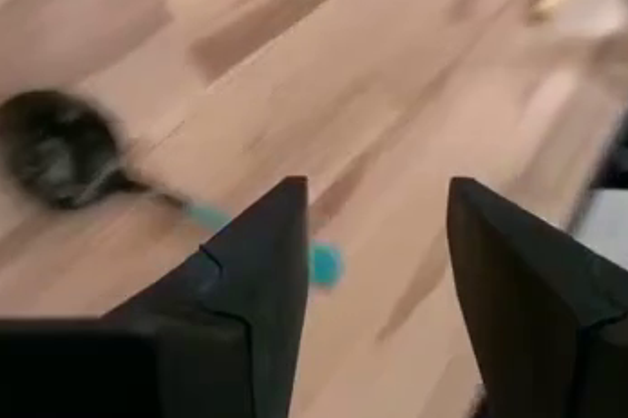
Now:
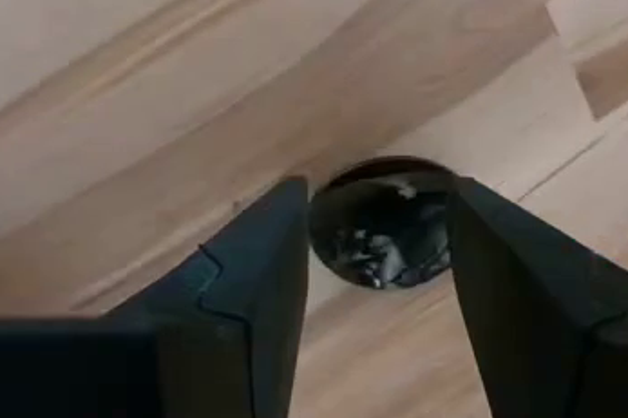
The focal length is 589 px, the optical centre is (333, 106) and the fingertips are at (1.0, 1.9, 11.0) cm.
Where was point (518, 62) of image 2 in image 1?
[149, 38]
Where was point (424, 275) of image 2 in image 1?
[93, 195]
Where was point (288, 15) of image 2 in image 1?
out of view
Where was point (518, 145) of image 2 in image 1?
[154, 100]
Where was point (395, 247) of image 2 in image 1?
[69, 164]
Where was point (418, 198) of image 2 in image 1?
[83, 123]
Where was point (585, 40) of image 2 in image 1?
[195, 26]
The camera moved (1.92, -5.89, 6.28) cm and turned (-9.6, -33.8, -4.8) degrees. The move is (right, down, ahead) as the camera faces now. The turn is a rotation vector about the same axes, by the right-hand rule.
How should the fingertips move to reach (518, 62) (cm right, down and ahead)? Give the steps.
In image 1: (149, 38)
Lens distortion: small
Without the rotation = (149, 38) rotated by (9.6, 33.8, 4.8) degrees = (518, -68)
Shift in y = -68 - 62 = -130 px
Pixels from centre = -68 - 106 = -174 px
Depth = (focal length * move down - pixels from centre * move ahead) / shift = (589 * (-5.89) - (-174) * 6.28) / (-130) = (-3469.21 - (-1092.72)) / (-130) = -2376.49 / (-130) = 18.3 cm
Right of the camera = (x - centre x) * depth / focal length = (518 - 333) * 18.3 / 589 = 5.7 cm
Down from the camera = (y - centre y) * depth / focal length = (62 - 106) * 18.3 / 589 = -1.4 cm
Offset = (right, down, depth) - fingertips = (5.7, -1.4, 18.3) - (1.0, 1.9, 11.0) = (4.7, -3.3, 7.3) cm
Between the fingers? no
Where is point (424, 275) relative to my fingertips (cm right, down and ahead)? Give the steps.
In image 1: (93, 195)
Lens distortion: small
Without the rotation = (93, 195) rotated by (9.6, 33.8, 4.8) degrees = (453, 86)
Shift in y = 86 - 275 = -189 px
Pixels from centre = 86 - 106 = -20 px
Depth = (focal length * move down - pixels from centre * move ahead) / shift = (589 * (-5.89) - (-20) * 6.28) / (-189) = (-3469.21 - (-125.6)) / (-189) = -3343.61 / (-189) = 17.7 cm
Right of the camera = (x - centre x) * depth / focal length = (424 - 333) * 17.7 / 589 = 2.7 cm
Down from the camera = (y - centre y) * depth / focal length = (275 - 106) * 17.7 / 589 = 5.1 cm
Offset = (right, down, depth) - fingertips = (2.7, 5.1, 17.7) - (1.0, 1.9, 11.0) = (1.7, 3.2, 6.7) cm
Between the fingers? no
